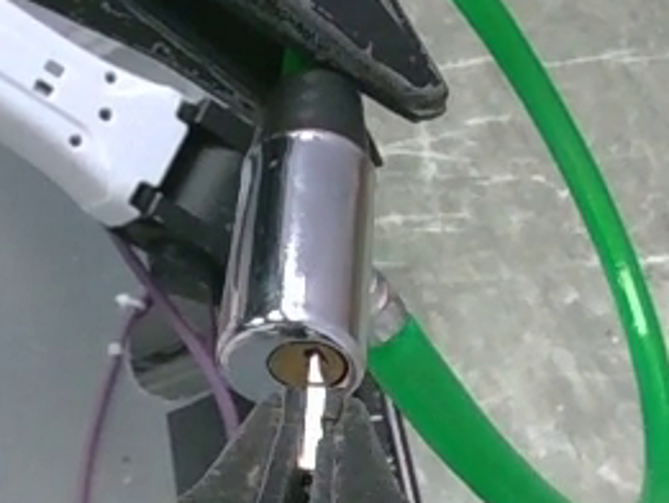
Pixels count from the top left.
**Question:** the depth at the surface at (x=549, y=314) (m)? Digits only.
**Answer:** 0.581

**Question:** Which is the far one, the surface at (x=255, y=39) or the surface at (x=160, y=250)?
**Answer:** surface at (x=160, y=250)

**Question:** Taking depth into account, what's the distance between the surface at (x=255, y=39) and the surface at (x=160, y=250) (m)? Digits only.
**Answer:** 0.351

**Question:** Which one's further back, the surface at (x=6, y=273) or the surface at (x=344, y=152)?
**Answer:** surface at (x=6, y=273)

**Question:** Need the camera-distance difference: the surface at (x=114, y=147) minus the surface at (x=285, y=347). In m, please. Digits only.
**Answer:** 0.359

**Question:** Say how far the surface at (x=285, y=347) is from the surface at (x=549, y=314). In m, please. Digits only.
**Answer:** 0.445

**Question:** Distance of the surface at (x=6, y=273) relative to the surface at (x=344, y=152) (m)? Digits only.
**Answer:** 0.626

